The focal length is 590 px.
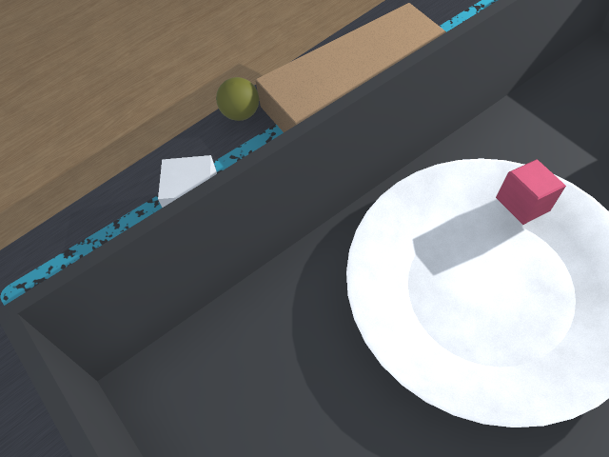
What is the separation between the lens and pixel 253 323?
44.9 centimetres

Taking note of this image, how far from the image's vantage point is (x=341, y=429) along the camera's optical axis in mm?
401

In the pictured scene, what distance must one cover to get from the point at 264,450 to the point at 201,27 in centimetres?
162.0

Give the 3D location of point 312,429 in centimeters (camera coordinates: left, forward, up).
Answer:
(-0.6, 40.3, -13.8)

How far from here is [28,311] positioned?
34.2 cm

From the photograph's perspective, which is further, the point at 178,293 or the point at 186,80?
the point at 186,80

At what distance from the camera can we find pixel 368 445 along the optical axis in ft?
1.291

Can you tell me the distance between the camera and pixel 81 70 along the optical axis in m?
1.733

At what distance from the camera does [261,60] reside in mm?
1700

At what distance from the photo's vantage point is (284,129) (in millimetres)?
548

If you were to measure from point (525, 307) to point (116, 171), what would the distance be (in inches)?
50.17

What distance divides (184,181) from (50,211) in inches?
43.68

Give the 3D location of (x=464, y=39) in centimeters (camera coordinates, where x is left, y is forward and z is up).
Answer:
(-12.2, 44.1, 14.4)

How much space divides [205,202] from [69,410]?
14.1cm

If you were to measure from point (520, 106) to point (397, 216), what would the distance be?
0.601 feet

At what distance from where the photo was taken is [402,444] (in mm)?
392

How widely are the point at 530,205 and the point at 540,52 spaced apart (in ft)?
0.624

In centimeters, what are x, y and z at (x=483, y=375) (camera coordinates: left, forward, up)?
(-12.5, 40.4, -10.3)

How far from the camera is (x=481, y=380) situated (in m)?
0.401

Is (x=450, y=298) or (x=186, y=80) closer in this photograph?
(x=450, y=298)
